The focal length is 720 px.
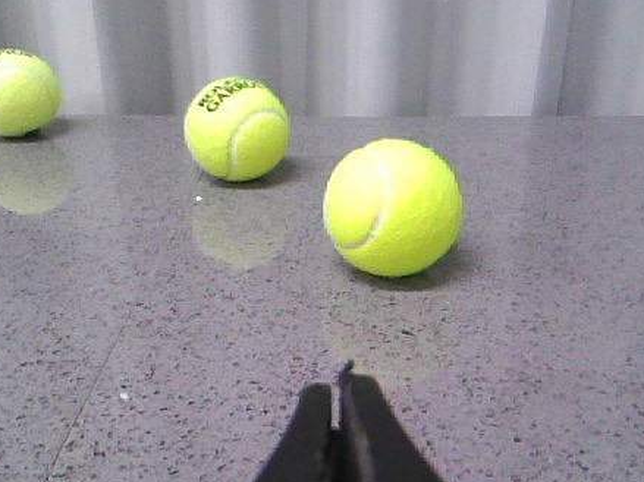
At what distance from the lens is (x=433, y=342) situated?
0.30 metres

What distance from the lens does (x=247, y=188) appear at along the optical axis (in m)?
0.47

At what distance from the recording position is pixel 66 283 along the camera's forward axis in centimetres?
35.8

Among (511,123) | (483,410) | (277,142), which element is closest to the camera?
(483,410)

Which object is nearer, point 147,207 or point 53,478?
point 53,478

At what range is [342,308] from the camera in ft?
1.06

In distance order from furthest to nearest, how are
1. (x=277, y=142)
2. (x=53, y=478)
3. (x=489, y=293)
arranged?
(x=277, y=142), (x=489, y=293), (x=53, y=478)

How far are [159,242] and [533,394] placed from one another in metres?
0.22

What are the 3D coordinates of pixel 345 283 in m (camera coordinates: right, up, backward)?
(0.011, -0.020, -0.343)

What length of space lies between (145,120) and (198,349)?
16.20 inches

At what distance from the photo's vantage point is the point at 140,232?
1.361 feet

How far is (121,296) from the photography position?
343 mm

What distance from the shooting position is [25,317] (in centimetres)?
32.8

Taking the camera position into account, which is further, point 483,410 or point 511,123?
point 511,123

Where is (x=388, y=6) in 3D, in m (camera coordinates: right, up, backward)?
(0.057, 0.203, -0.622)

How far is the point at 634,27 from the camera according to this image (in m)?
0.64

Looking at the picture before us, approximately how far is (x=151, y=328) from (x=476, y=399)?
142 mm

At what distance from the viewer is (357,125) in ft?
2.10

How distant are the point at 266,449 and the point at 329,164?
0.31 meters

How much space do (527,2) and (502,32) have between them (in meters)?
0.03

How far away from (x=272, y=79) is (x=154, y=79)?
105 millimetres

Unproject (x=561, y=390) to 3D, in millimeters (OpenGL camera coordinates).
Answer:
(88, -55, -265)

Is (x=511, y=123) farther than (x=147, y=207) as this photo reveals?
Yes
